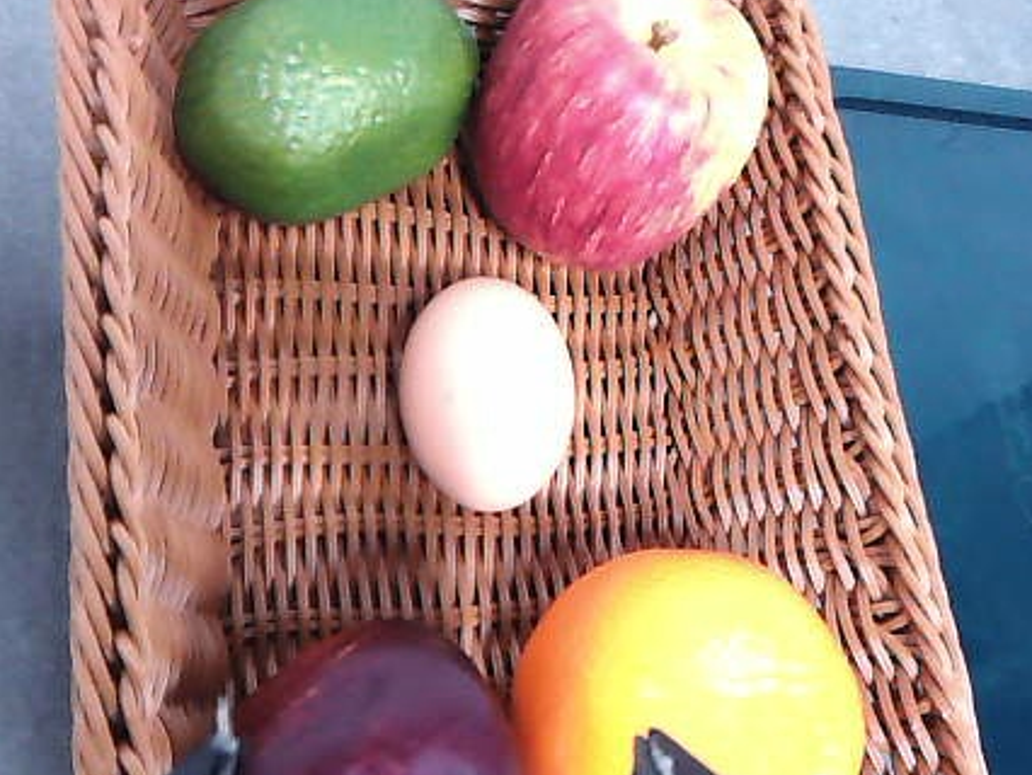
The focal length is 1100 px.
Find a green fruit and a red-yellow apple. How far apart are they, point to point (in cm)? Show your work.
Green fruit: at (325, 93), depth ~ 25.1 cm
Red-yellow apple: at (626, 81), depth ~ 25.7 cm
Difference in the image plane ~ 6.9 cm
Depth difference = 25.7 - 25.1 = 0.6 cm
Straight-line distance = sqrt(difference in the image plane**2 + depth difference**2) = sqrt(6.9**2 + 0.6**2) = 6.9 cm
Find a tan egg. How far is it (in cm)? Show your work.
Location: (485, 376)
Edge pixels: (486, 279), (486, 509)
Size in pixels = 509 - 279 = 230 px
True size ~ 5.7 cm
Distance from the camera = focal length * true size / size in pixels = 1100 * 5.7 / 230 = 27.3 cm
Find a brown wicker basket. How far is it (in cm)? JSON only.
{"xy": [255, 509], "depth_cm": 27.3}
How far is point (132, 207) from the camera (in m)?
0.23
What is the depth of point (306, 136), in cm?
25.4
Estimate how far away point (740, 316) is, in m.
0.30
